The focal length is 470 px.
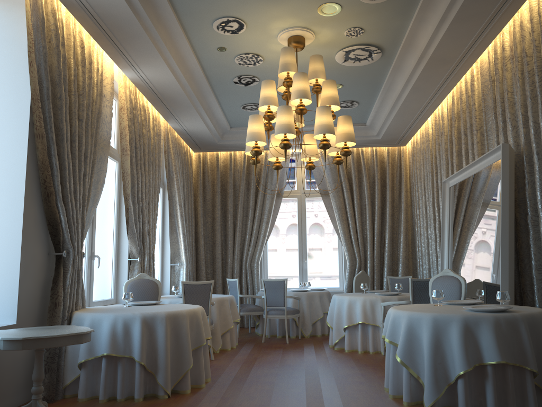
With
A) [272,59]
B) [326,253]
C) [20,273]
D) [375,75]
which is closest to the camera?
[20,273]

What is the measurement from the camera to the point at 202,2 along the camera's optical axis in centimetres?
546

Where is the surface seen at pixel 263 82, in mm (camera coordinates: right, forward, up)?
(-96, 5853, 1501)

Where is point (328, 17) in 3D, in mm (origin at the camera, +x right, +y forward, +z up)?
(711, 5811, 2297)

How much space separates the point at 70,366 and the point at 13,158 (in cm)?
215

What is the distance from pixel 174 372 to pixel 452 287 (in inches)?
134

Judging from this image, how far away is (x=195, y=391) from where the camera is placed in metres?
4.88

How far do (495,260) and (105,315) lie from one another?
4.38 metres

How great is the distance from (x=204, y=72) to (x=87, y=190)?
2.87 meters

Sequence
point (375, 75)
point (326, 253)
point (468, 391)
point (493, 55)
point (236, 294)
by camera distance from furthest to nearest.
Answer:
point (326, 253) → point (236, 294) → point (375, 75) → point (493, 55) → point (468, 391)

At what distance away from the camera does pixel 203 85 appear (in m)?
7.71

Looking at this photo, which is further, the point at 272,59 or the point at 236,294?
the point at 236,294

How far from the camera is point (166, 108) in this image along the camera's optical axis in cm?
820

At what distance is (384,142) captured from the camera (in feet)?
34.6

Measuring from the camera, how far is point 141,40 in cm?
579

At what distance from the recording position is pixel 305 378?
5.40 m

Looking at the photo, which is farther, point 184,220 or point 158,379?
point 184,220

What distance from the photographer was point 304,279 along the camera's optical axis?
1102 centimetres

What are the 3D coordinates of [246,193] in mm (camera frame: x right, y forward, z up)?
(-582, 11091, 231)

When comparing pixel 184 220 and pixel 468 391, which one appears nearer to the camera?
pixel 468 391

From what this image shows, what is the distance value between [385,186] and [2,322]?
27.9 ft

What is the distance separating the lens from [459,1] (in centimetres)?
511

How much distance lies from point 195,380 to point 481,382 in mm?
2836
